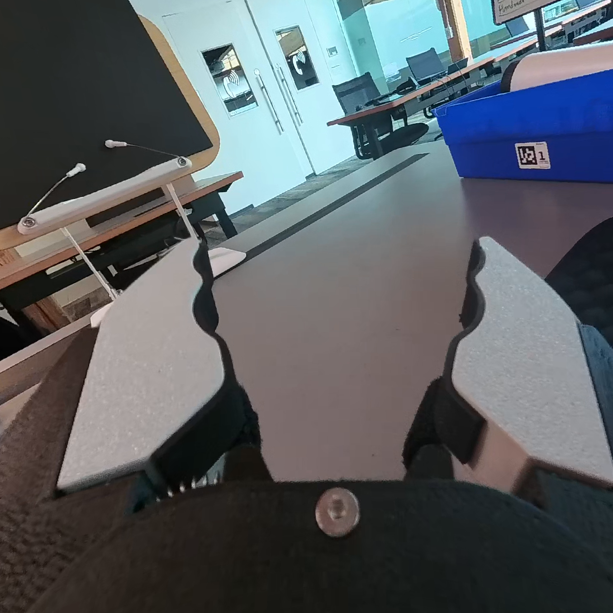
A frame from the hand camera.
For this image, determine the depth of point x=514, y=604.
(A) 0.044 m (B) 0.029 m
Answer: (A) 0.044 m
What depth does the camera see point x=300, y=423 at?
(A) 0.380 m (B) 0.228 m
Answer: (B) 0.228 m
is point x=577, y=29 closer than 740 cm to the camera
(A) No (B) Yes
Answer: (B) Yes
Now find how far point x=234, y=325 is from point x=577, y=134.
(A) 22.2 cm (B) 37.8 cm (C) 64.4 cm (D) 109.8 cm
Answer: (B) 37.8 cm
